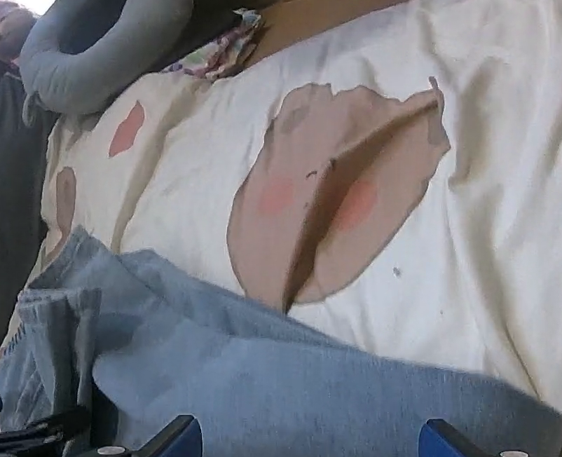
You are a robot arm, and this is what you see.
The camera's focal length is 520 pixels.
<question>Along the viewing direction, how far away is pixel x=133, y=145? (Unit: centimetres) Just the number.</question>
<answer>61.3</answer>
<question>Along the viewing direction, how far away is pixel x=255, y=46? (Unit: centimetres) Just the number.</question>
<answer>69.6</answer>
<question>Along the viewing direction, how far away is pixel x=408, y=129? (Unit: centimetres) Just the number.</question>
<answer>33.2</answer>
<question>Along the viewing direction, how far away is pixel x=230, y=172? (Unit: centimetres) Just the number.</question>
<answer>46.6</answer>
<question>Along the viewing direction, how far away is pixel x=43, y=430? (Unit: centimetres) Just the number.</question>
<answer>25.5</answer>
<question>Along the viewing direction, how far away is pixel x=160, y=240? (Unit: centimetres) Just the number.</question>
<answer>50.1</answer>
